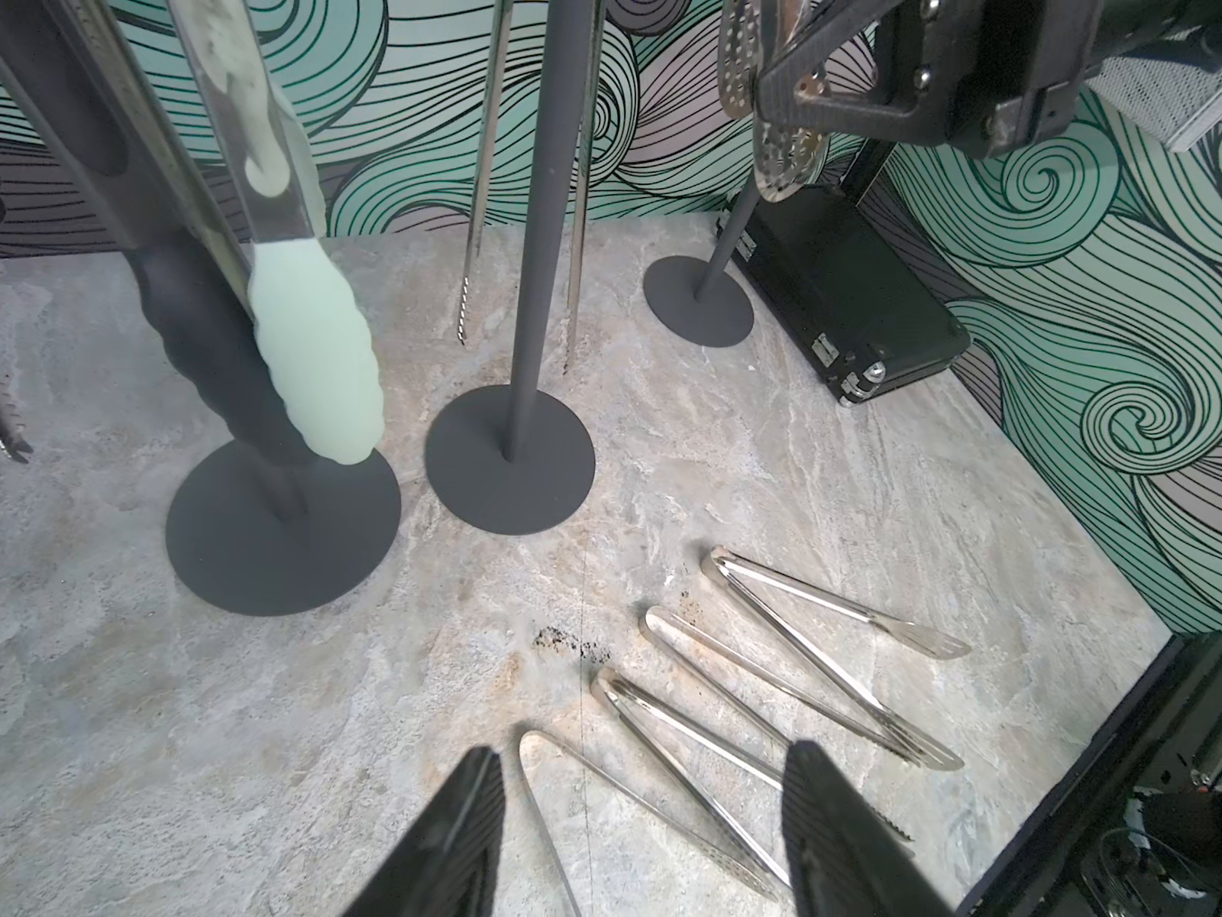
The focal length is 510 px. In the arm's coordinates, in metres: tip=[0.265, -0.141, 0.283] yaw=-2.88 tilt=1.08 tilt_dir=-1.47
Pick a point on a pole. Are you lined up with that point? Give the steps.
Pole: pixel (567, 33)
Spot straight below the gripper: (518, 811)
Error right in the picture ≈ -0.034 m, ignoring height (the point only appears right of the landing spot because of the viewpoint)
Error up in the picture ≈ 0.223 m
Picture right, in the arm's axes = (cos(yaw), sin(yaw)) = (cos(-2.88), sin(-2.88)) = (-0.966, -0.259)
Picture up, in the arm's axes = (-sin(yaw), cos(yaw)) = (0.259, -0.966)
Move = error right · picture right + error up · picture up = -0.034 · (-0.966, -0.259) + 0.223 · (0.259, -0.966) = (0.091, -0.207) m
Goal = tip + move = (0.265, -0.141) + (0.091, -0.207) = (0.356, -0.348) m
Distance to move = √(0.091² + (-0.207)²) = 0.226 m
Lined up (within 0.02 m)? 0.226 ≥ 0.02, so no
